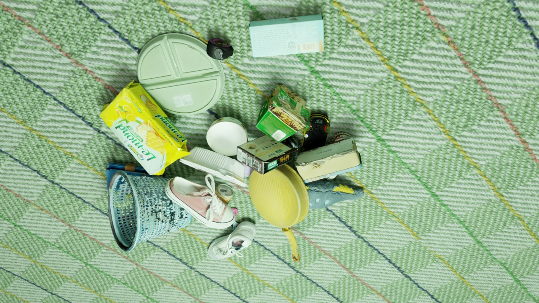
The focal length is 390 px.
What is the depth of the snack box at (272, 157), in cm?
102.7
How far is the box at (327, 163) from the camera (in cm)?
104.0
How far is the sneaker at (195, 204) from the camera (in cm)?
110.7
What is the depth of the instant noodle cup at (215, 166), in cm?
108.9
